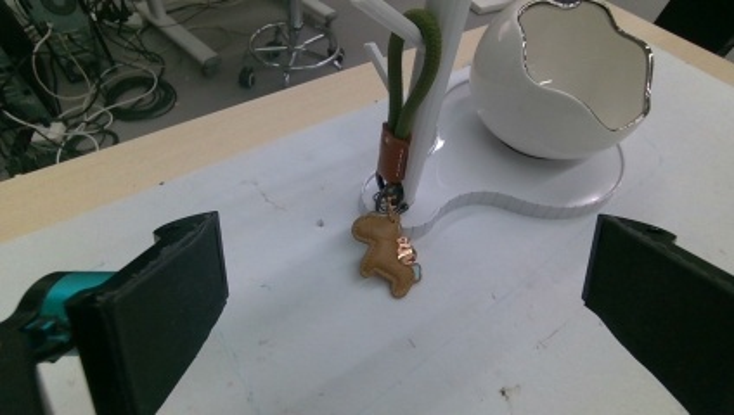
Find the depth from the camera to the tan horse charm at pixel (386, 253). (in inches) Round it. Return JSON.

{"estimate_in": 10}

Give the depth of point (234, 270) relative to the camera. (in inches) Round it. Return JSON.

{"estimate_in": 10}

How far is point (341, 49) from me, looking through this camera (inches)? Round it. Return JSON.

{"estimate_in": 60}

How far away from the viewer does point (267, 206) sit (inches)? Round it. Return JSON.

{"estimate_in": 11}

